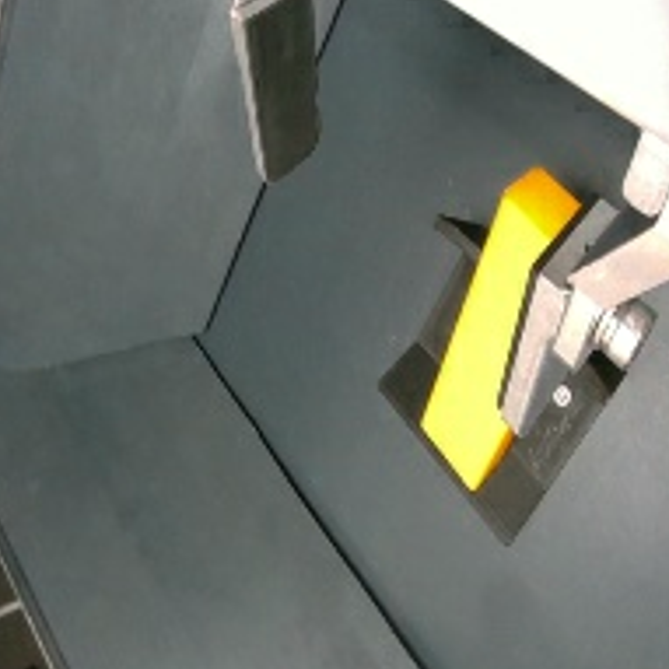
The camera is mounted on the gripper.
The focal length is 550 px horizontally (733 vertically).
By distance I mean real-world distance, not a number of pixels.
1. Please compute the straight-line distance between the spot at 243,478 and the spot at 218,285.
About 13.2 cm.
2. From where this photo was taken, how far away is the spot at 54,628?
About 43.7 cm.
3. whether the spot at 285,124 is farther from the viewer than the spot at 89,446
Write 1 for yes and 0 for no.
0
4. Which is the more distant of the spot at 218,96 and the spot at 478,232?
The spot at 218,96.
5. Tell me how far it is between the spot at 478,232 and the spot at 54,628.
About 39.5 cm.
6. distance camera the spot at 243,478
About 47.6 cm.
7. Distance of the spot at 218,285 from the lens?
About 50.3 cm.
